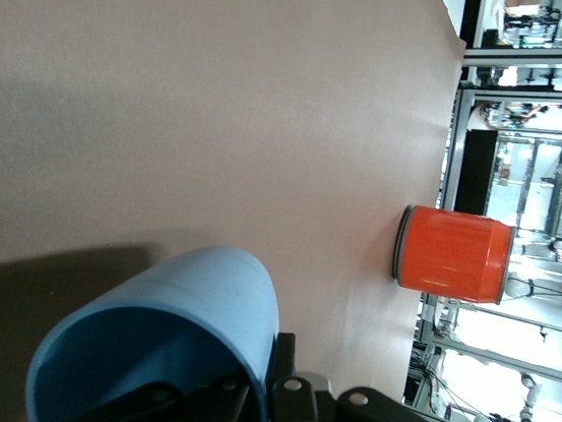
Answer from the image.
In this picture, how far from the camera is the cup at [172, 351]?
Answer: 18.7cm.
Depth estimate for pixel [82, 353], please.
Answer: 14.2cm.
Which is nearer to the camera, would you say: pixel [203, 12] or pixel [257, 300]?
Answer: Pixel [257, 300].
distance from camera to pixel [196, 354]?
Answer: 19.3cm.
Looking at this photo, what's the depth of pixel [144, 237]?
Answer: 21.2cm.
When you look at this photo, can you tell me which of the two, pixel [128, 283] or pixel [49, 301], is positioned farther away from the camera that took it?
Answer: Pixel [49, 301].
Based on this photo, what's the distance between pixel [128, 283] and the cup at [172, 351]?
Answer: 7.0cm.
